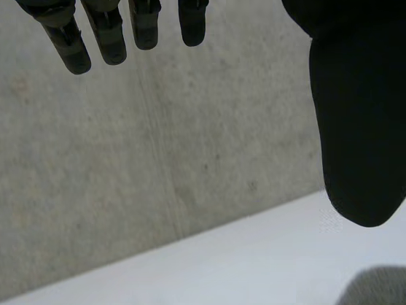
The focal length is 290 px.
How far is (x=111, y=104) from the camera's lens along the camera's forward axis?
2.081 ft

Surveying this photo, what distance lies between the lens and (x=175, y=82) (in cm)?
68.5

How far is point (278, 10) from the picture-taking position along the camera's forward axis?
0.788 m

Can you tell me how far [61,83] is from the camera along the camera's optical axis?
0.601 meters

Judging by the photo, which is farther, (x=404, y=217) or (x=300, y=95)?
(x=300, y=95)

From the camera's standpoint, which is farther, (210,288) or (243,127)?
(243,127)

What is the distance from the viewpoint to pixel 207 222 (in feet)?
2.291

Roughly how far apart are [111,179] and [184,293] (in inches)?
12.04

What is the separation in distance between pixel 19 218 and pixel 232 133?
503 millimetres

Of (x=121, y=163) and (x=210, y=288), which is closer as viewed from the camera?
(x=210, y=288)

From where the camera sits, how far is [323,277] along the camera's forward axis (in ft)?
1.260

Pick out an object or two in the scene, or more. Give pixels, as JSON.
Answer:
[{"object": "towel", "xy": [385, 298]}]

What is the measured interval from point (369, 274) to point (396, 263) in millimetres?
42

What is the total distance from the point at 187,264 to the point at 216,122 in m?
0.345

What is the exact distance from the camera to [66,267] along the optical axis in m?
0.591

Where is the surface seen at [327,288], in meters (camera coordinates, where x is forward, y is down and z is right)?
(0.358, 0.172, 0.158)

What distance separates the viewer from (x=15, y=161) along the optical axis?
0.568 metres

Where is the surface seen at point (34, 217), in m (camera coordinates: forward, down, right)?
(0.576, 0.132, -0.341)
